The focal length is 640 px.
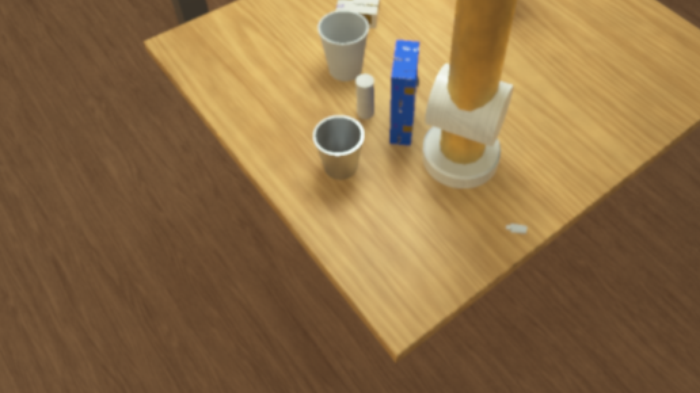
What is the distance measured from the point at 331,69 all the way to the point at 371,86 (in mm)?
139

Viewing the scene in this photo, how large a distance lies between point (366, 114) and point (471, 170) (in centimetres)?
22.7

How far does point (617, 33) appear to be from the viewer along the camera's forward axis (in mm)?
1277

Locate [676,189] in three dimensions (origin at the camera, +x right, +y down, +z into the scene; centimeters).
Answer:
(110.5, -2.4, 207.4)

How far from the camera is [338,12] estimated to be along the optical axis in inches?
46.29

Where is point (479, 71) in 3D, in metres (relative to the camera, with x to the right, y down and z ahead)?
(0.180, -0.175, 0.870)

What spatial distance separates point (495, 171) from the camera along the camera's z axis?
3.577 ft

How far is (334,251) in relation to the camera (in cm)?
102.3

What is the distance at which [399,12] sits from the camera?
1.328 meters

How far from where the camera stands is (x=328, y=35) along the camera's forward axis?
1200mm

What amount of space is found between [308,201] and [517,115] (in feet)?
1.379

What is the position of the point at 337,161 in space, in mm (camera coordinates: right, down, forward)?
(-20, -56, 1039)

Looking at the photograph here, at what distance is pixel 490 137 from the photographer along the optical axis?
3.135ft

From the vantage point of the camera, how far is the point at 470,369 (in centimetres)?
177.8

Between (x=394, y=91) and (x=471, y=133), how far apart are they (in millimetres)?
146

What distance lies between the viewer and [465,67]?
87.2 centimetres
